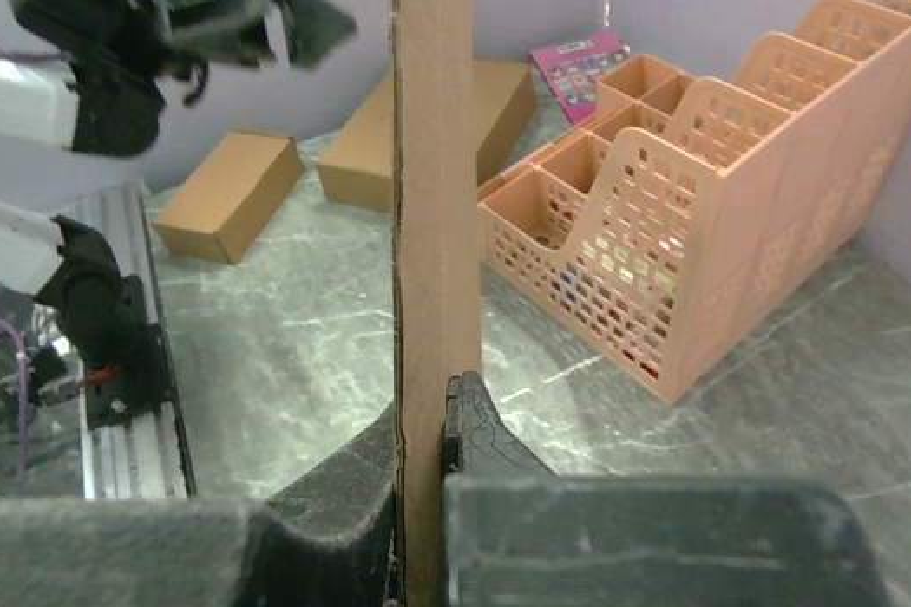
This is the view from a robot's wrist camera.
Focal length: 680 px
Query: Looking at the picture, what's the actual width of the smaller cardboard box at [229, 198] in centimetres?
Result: 11.1 centimeters
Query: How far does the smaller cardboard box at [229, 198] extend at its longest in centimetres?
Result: 19.0 centimeters
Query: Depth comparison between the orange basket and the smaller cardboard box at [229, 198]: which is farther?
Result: the smaller cardboard box
